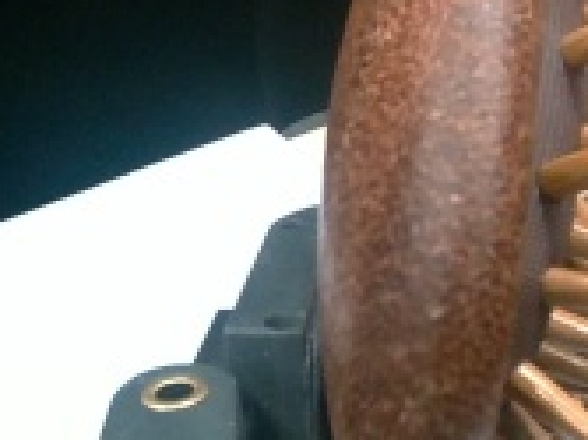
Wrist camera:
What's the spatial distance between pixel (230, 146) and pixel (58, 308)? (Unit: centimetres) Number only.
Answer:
20.2
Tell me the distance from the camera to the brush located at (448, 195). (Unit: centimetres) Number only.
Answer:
5.7
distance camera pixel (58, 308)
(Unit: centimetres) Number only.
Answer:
49.7
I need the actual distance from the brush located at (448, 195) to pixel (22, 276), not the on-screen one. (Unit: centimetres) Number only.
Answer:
50.1
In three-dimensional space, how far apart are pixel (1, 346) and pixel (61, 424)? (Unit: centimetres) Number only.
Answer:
7.4
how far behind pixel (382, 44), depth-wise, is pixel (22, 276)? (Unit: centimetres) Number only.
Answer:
46.0
